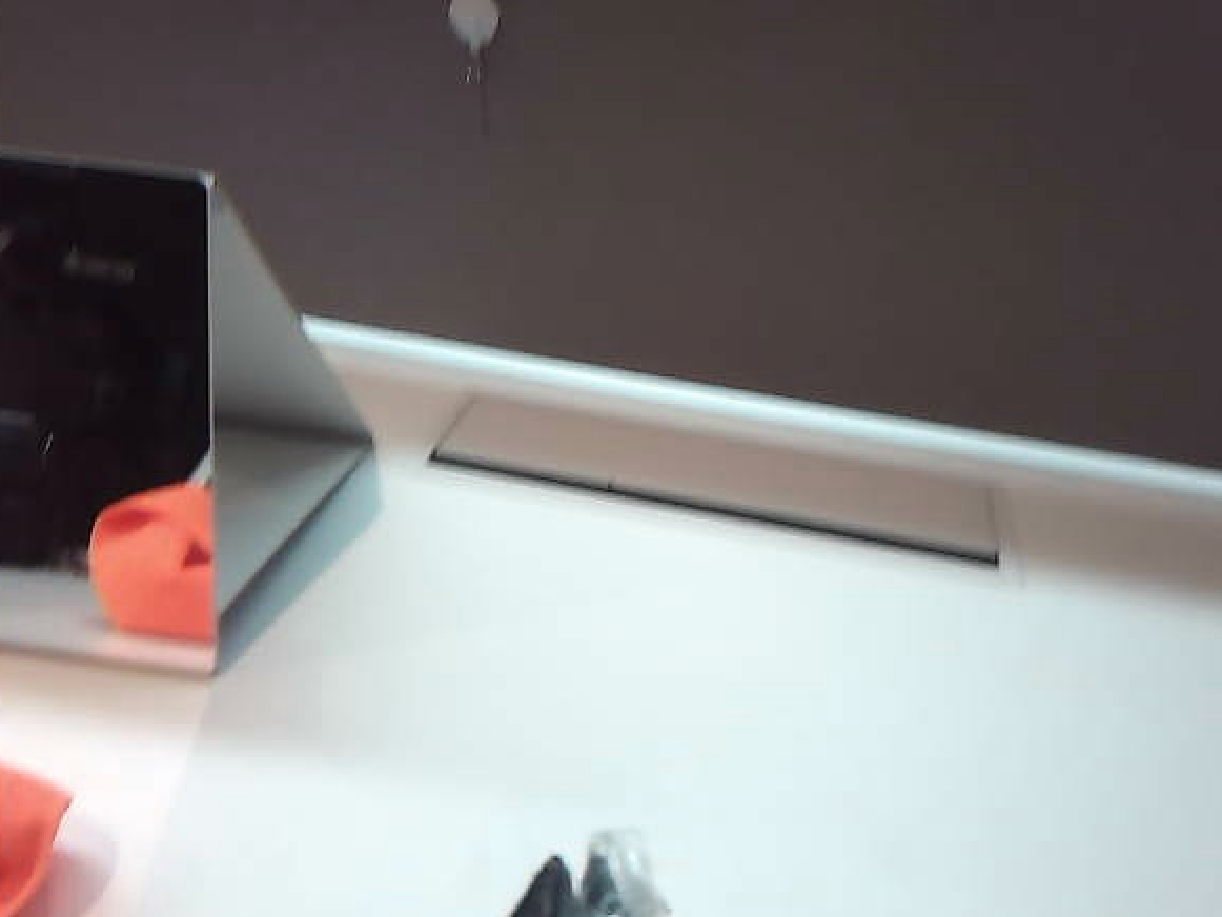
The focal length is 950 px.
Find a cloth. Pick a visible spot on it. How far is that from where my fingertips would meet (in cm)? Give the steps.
Where the fingertips would meet: pixel (581, 874), depth ≈ 9.6 cm
Cloth: pixel (150, 552), depth ≈ 43.6 cm
Forward = object depth - fingertip depth = 43.6 - 9.6 = 34.0 cm
Right of the fingertips ≈ -22.7 cm
Down from the fingertips ≈ -1.4 cm
Distance = sqrt(forward^2 + right^2 + down^2) = sqrt(34.0^2 + (-22.7)^2 + (-1.4)^2) = 40.9 cm
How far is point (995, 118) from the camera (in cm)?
56.2
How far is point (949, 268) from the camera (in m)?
0.62
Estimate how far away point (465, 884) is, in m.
0.39
